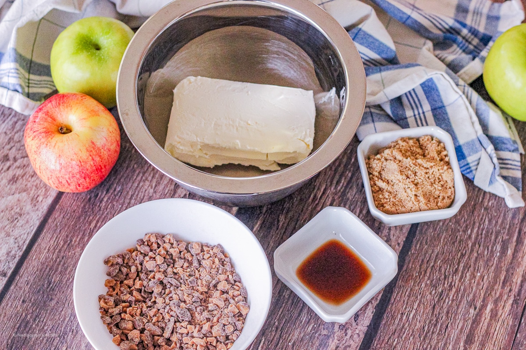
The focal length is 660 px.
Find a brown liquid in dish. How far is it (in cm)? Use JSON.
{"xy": [333, 273], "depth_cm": 50.6}
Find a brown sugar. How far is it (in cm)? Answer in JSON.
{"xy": [412, 176], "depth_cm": 51.7}
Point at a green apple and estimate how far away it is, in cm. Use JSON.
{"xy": [90, 57], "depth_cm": 51.9}
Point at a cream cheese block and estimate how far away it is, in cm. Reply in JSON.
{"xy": [239, 124], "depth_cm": 50.7}
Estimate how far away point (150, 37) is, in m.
0.489
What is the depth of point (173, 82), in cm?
52.8
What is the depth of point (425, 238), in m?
0.532
